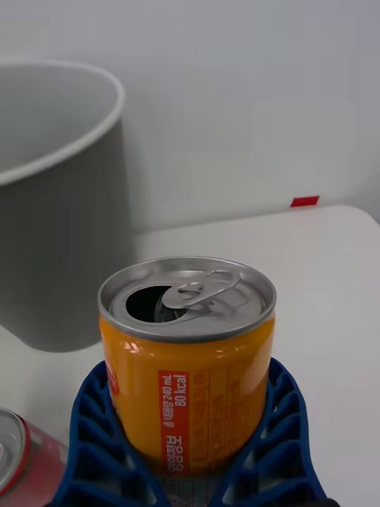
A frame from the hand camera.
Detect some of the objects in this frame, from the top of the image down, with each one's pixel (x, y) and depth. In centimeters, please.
1. gray trash bin: [65, 227]; 21.4 cm
2. red soda can: [32, 463]; 19.8 cm

